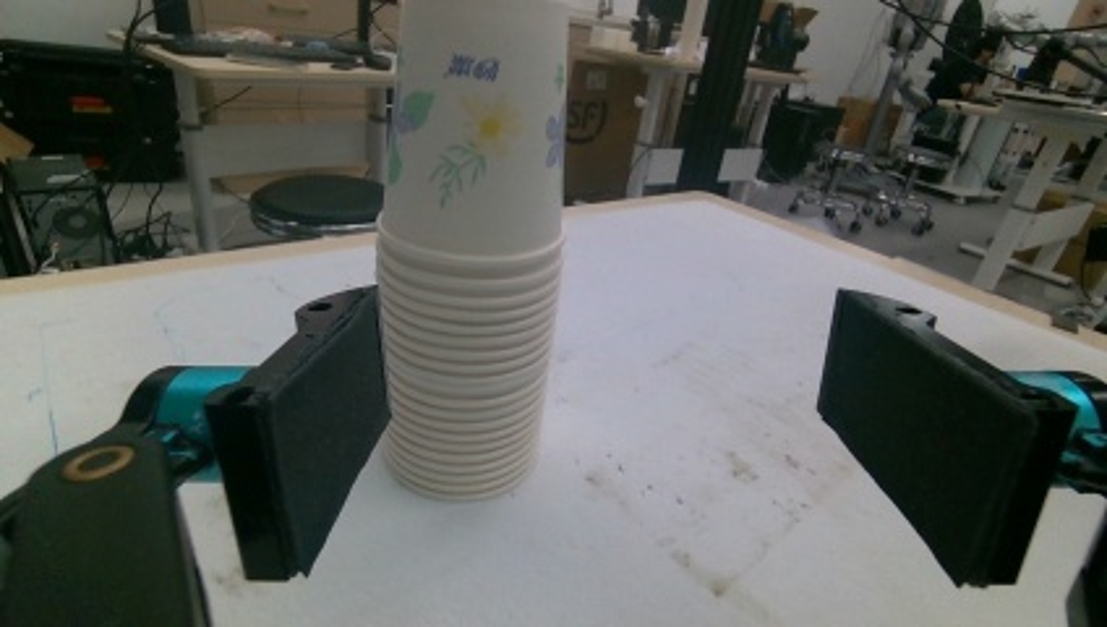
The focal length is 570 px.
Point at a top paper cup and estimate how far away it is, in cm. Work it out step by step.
Position in the image: (479, 113)
Endpoints: (392, 125), (562, 129)
Apparent size = sqrt((562 - 392)**2 + (129 - 125)**2) = 170 px
True size ~ 5.5 cm
Depth = focal length * true size / apparent size = 570 * 5.5 / 170 = 18.4 cm
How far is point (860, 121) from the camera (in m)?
4.618
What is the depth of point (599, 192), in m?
2.894
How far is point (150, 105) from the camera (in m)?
2.185
